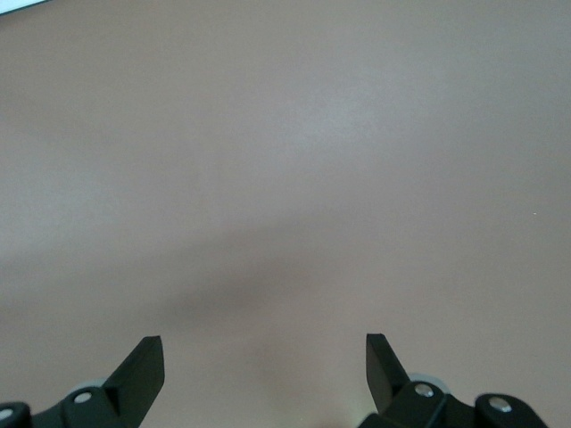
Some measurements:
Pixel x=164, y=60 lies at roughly 59.4 cm from the camera.
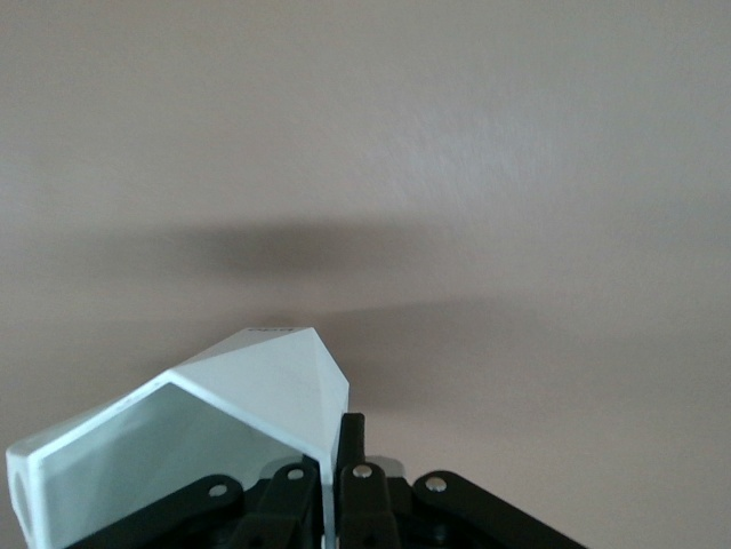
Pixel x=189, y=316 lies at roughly 24.5 cm from the camera.
